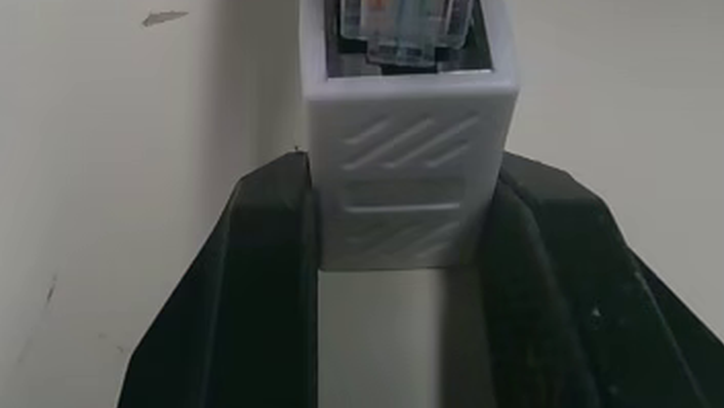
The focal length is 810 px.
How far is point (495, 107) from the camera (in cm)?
7.7
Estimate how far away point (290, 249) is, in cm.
7.1
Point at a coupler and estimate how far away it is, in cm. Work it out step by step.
Position in the image: (407, 167)
Edges: (307, 123), (511, 113)
Size in the image = √((511 − 307)² + (123 − 113)²) = 204 px
Actual size ≈ 2.0 cm
Depth = focal length × actual size ÷ size in the image = 810 × 2.0 ÷ 204 = 7.9 cm
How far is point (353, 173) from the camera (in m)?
0.08
